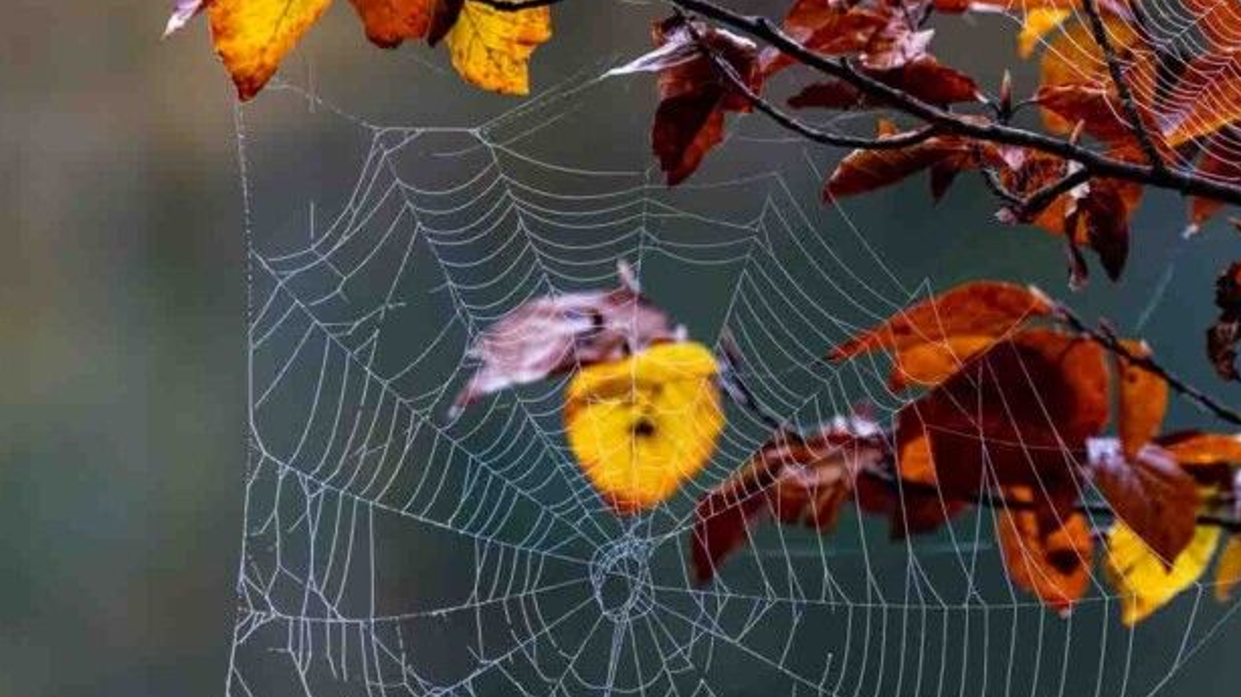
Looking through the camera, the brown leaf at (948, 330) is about 29.1 inches away.
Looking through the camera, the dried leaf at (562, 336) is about 31.7 inches away.
